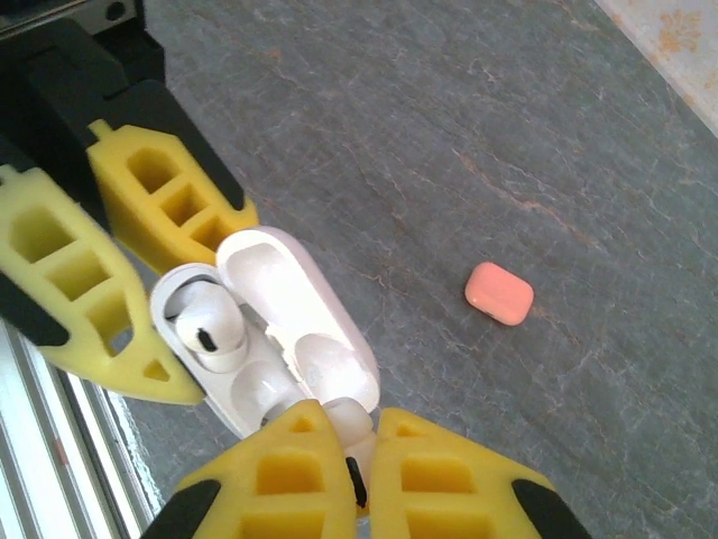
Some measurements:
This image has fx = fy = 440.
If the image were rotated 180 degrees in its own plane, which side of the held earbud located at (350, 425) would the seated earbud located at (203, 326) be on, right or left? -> right
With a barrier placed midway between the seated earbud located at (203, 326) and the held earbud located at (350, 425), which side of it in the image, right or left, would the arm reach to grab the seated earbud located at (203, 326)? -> left
